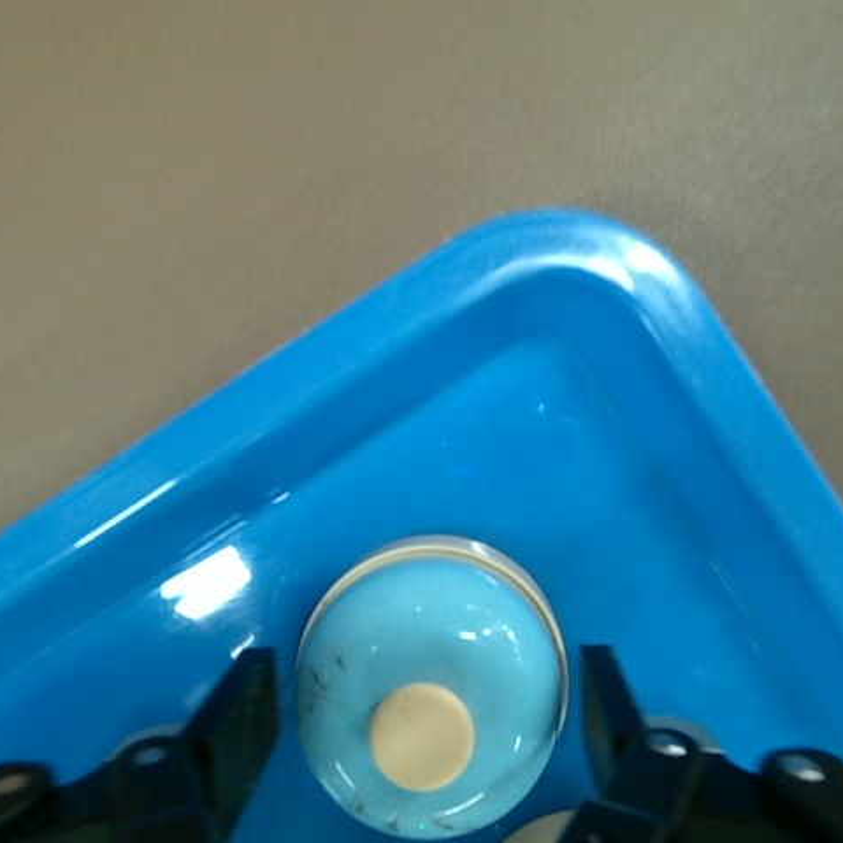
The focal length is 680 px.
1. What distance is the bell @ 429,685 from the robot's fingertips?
3 centimeters
